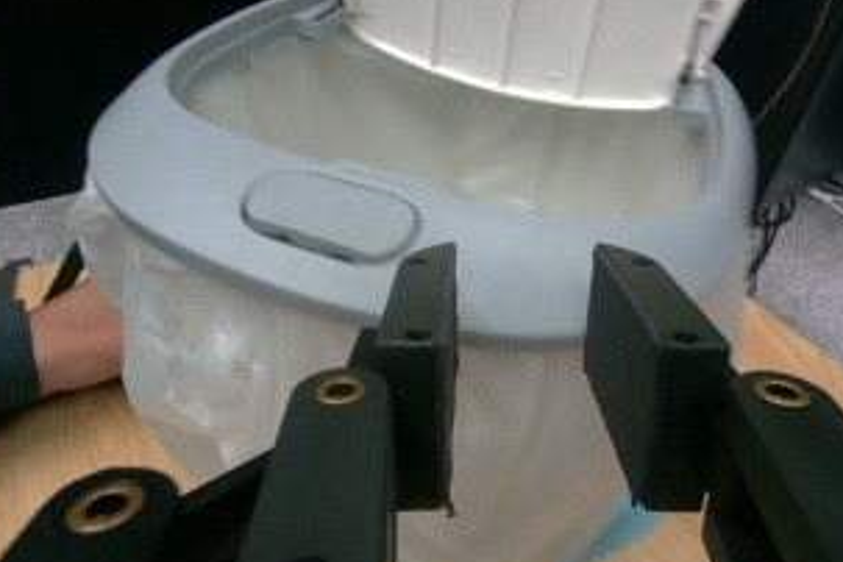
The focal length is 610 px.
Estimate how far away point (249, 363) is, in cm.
15.1
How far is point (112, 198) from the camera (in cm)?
14.1
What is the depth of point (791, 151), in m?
1.514
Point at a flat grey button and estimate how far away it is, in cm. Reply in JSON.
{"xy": [326, 215], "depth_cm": 13.6}
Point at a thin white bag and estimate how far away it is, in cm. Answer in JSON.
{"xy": [296, 354], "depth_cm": 14.2}
